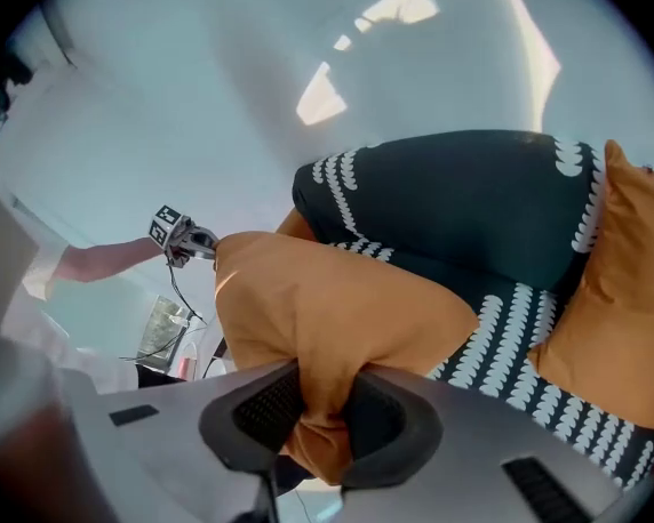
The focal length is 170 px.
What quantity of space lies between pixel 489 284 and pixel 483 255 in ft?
0.248

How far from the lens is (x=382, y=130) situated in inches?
13.34

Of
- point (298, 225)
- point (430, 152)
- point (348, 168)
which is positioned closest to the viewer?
point (430, 152)

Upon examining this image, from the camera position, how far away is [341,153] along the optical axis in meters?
0.467

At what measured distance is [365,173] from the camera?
1.354 feet

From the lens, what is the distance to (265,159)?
646mm

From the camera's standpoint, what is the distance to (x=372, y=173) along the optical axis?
39.9 cm

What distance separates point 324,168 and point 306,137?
115mm

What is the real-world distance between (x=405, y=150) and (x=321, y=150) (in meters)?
0.284

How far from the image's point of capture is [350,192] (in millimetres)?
492

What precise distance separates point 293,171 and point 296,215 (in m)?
0.185

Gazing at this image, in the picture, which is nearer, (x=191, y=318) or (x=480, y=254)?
(x=480, y=254)

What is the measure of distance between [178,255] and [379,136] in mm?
566

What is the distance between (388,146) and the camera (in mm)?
346

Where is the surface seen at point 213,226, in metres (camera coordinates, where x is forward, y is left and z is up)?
(1.032, 0.759, 0.241)

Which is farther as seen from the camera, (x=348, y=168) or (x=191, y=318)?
(x=191, y=318)

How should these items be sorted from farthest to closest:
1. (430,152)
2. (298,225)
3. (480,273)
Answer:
(298,225) → (480,273) → (430,152)

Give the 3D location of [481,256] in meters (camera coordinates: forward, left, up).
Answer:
(0.315, -0.353, 0.017)

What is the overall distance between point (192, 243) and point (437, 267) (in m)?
0.631

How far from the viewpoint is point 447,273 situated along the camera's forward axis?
38.9 cm

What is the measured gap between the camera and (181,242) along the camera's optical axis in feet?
1.136

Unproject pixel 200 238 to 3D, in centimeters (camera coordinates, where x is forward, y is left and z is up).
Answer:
(40.8, 34.2, 6.7)

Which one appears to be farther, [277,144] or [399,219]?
[277,144]
